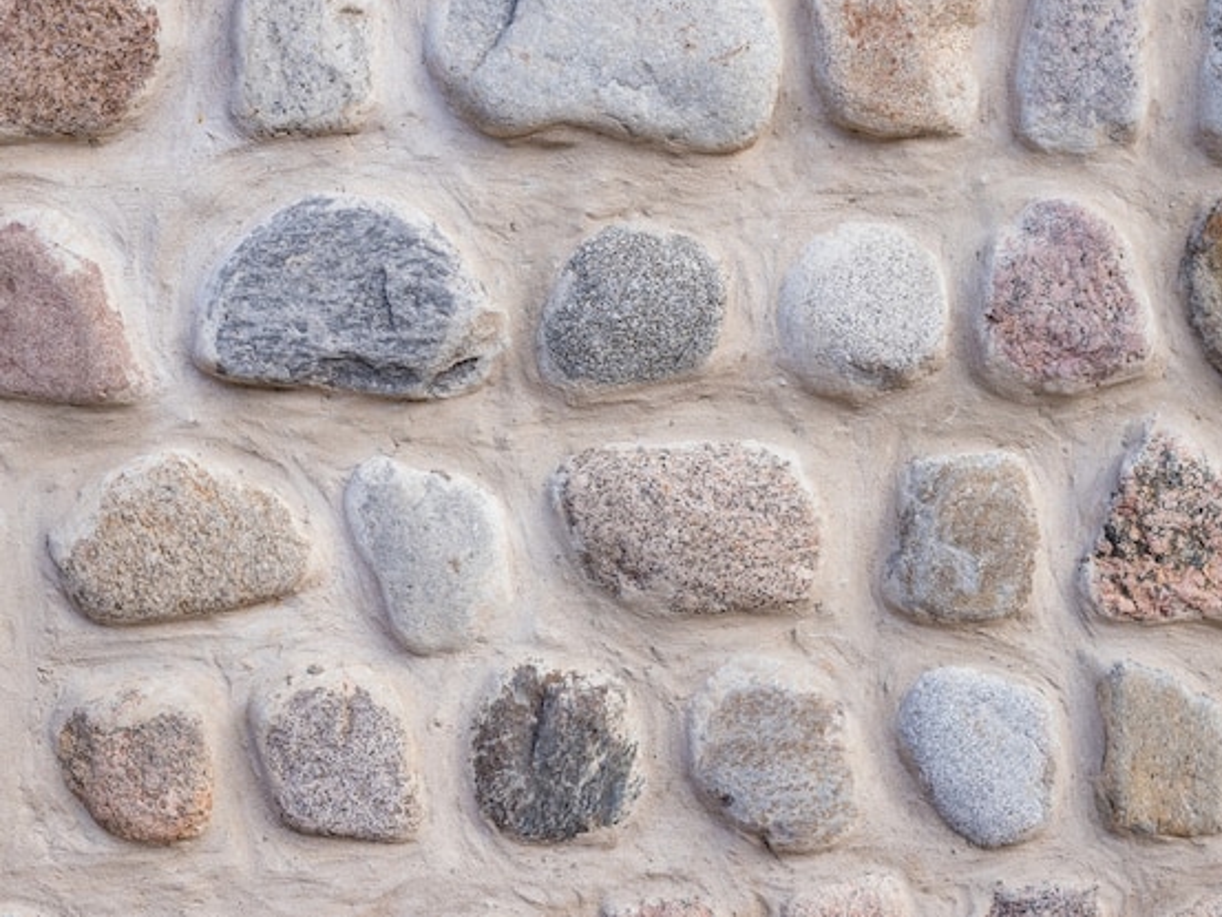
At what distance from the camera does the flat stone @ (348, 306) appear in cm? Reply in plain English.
183cm.
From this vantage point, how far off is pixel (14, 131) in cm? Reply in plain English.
Estimated at 181cm.
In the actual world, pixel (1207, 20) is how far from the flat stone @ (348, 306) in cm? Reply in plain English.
My estimate is 70cm.
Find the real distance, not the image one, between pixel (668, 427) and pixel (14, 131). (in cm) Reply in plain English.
Best guess: 54cm.
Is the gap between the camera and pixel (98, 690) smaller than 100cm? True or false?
False
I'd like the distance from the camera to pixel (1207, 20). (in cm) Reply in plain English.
190cm or so.
